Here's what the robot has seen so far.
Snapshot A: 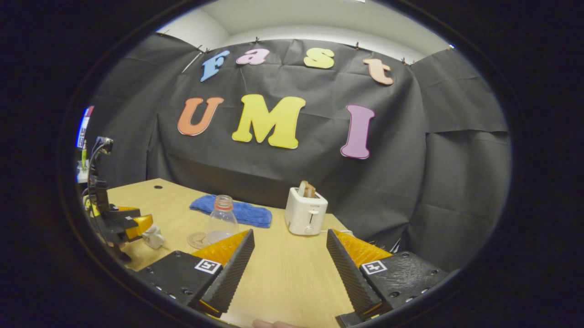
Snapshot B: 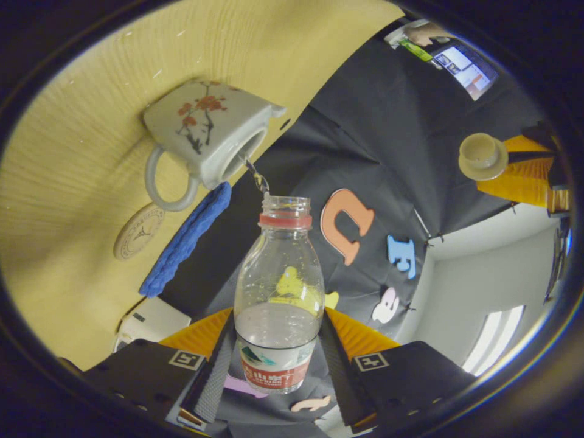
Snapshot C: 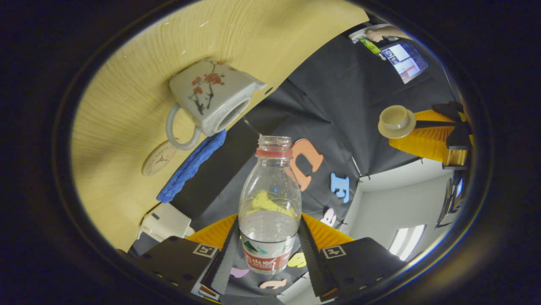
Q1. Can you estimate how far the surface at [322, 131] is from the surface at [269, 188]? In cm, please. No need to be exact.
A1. 115cm

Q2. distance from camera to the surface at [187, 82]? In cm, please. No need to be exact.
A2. 11cm

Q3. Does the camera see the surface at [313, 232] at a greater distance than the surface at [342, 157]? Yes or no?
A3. no

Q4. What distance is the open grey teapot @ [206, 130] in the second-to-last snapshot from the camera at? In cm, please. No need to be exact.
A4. 11cm

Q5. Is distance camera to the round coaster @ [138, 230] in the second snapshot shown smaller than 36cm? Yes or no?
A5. yes

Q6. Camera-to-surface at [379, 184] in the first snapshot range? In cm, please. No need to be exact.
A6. 64cm

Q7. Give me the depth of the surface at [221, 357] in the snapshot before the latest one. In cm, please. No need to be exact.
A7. 7cm

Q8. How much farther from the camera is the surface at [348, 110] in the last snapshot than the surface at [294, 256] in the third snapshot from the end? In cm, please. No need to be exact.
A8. 54cm

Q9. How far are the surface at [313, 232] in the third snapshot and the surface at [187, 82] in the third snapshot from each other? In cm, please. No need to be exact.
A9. 21cm

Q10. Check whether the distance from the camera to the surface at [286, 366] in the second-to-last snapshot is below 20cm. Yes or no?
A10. yes

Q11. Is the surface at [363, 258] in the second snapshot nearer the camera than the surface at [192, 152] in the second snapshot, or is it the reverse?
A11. the surface at [192, 152] in the second snapshot

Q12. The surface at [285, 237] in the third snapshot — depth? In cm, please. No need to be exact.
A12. 10cm

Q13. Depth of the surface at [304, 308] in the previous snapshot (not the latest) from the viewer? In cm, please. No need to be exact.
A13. 10cm

